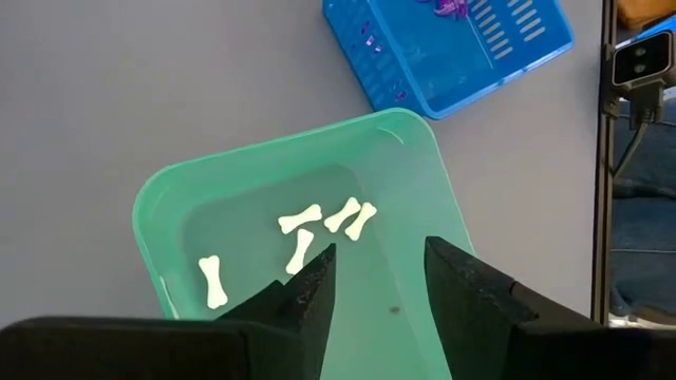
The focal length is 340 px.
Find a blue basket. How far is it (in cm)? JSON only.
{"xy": [430, 61], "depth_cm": 25.7}
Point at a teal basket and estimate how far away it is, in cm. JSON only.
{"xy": [212, 202], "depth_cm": 18.2}
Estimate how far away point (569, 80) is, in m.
0.334
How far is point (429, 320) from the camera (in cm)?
21.7
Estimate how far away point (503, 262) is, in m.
0.264
